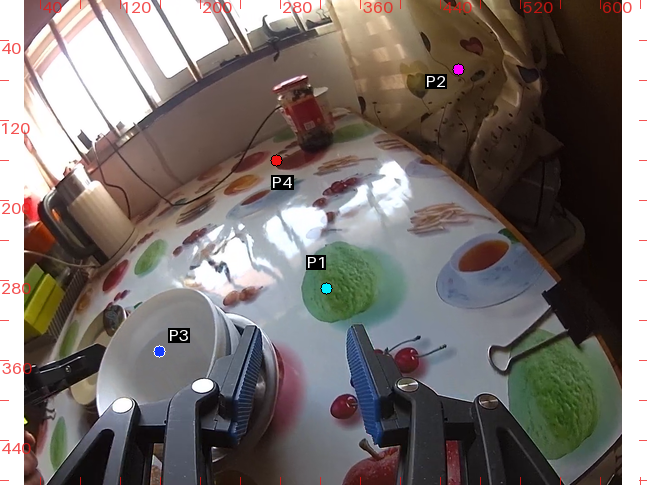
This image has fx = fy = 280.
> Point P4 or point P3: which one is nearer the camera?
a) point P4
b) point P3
b
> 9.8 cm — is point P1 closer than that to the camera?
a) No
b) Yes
a
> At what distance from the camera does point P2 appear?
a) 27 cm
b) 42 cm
b
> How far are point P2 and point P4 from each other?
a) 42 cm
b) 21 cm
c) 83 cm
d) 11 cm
a
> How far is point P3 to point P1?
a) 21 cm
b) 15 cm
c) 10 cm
b
